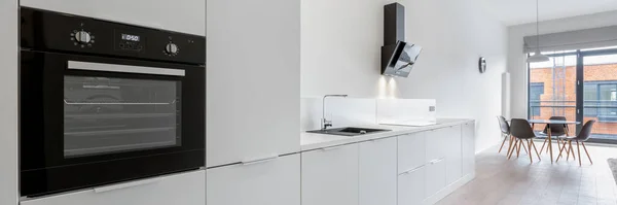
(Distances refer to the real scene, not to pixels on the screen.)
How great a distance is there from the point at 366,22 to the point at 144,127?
104 inches

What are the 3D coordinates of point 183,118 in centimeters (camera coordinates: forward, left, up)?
(127, 49, -6)

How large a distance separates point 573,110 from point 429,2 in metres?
5.39

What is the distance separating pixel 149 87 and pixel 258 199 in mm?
711

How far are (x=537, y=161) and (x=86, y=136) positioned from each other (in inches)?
248

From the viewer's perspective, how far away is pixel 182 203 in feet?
4.17

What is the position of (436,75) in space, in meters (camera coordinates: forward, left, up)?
(4.77, -1.89, 0.40)

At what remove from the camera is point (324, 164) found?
1928mm

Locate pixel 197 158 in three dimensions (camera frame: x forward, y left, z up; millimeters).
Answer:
(1315, 450, -226)

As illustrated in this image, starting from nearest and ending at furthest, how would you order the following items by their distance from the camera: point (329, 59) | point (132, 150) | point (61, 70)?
1. point (61, 70)
2. point (132, 150)
3. point (329, 59)

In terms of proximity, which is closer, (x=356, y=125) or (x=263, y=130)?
(x=263, y=130)

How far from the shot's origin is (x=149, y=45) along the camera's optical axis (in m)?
1.17

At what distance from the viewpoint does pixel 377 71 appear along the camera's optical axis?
3.55m

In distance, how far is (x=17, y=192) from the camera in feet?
3.01

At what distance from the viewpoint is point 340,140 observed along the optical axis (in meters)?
2.03

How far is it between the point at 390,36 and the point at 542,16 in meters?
5.77

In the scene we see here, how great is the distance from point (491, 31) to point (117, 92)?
306 inches

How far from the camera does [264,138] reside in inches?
62.0

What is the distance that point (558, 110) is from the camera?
7.51 metres

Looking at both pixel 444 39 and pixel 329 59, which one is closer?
pixel 329 59

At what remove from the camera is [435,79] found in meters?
4.75

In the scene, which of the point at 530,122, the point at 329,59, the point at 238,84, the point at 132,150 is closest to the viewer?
the point at 132,150

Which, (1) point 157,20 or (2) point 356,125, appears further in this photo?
(2) point 356,125
